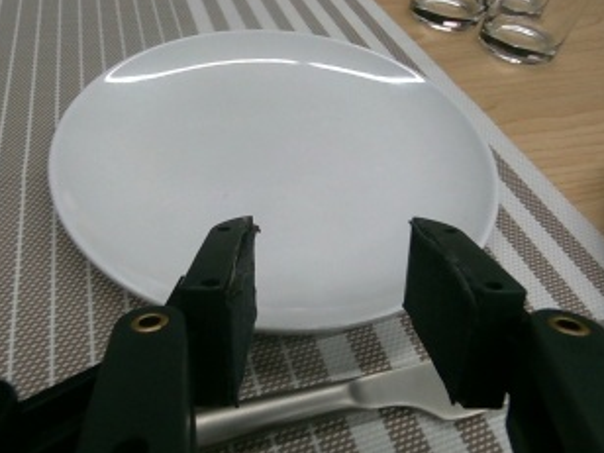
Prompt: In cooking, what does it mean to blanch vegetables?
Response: It means briefly boiling them and then cooling them quickly in cold water.

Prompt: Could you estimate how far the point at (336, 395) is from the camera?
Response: It's roughly 16.9 cm from the lens.

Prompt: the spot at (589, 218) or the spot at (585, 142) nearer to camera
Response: I'd say the spot at (589, 218).

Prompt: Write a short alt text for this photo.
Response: Robot gripper over a table setting

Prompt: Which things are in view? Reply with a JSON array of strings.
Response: ["white plate", "silver metal utensil", "striped placemat", "clear glasses", "wooden table", "black gripper fingers"]

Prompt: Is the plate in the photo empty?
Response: Yes, there is nothing on the plate.

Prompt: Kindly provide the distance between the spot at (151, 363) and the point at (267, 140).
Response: Around 23.5 cm, point to point.

